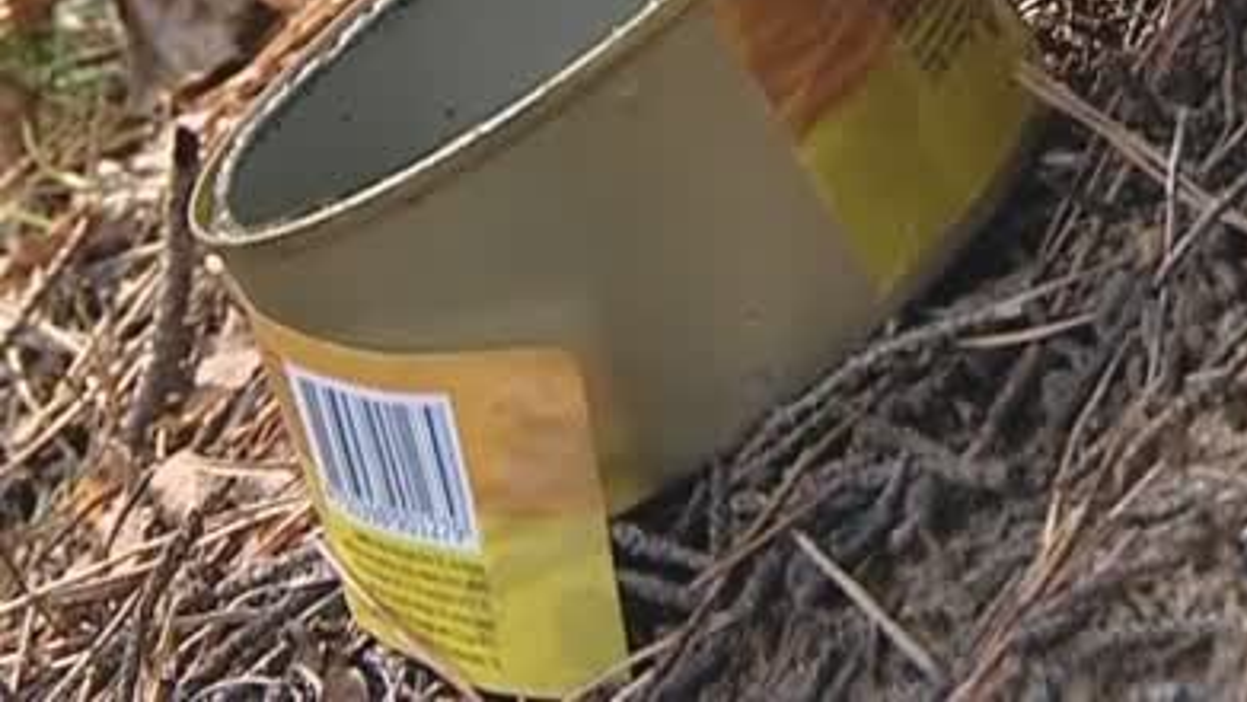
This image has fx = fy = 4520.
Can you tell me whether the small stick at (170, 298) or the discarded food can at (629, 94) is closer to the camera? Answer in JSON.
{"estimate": "discarded food can"}
